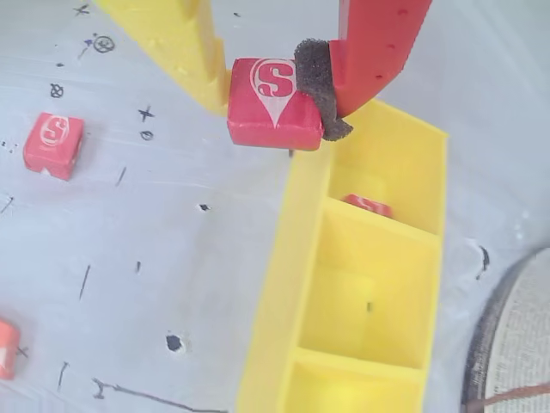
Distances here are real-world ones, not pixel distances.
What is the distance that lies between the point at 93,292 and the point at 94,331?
0.083 ft

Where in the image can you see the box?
[284,284]

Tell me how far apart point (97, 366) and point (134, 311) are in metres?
0.04

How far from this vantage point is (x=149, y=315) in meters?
0.15

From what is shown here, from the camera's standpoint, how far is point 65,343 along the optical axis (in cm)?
13.4

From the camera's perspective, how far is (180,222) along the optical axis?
163 mm

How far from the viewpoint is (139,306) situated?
0.15 meters

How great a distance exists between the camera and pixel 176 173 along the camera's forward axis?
16.9 centimetres

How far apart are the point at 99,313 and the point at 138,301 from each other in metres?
0.03

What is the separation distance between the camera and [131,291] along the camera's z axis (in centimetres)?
14.7

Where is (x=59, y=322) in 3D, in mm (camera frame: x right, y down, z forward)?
(-136, 75, 135)

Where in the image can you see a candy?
(274,104)

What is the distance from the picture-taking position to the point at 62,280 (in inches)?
5.53

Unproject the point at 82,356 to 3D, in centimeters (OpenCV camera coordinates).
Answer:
(-12.0, 9.7, 13.4)

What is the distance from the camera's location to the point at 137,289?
0.15m
